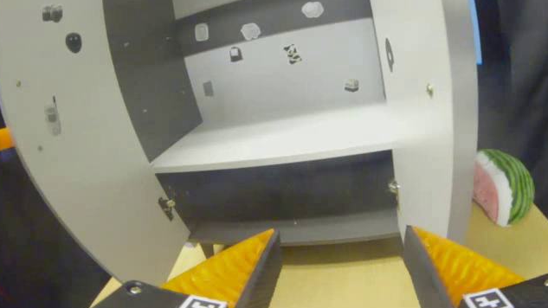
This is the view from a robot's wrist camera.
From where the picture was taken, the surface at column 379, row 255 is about 12.4 in away.
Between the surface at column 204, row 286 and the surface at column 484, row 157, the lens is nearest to the surface at column 204, row 286.
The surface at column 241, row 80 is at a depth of 15.4 in.
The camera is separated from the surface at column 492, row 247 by 9.3 in.
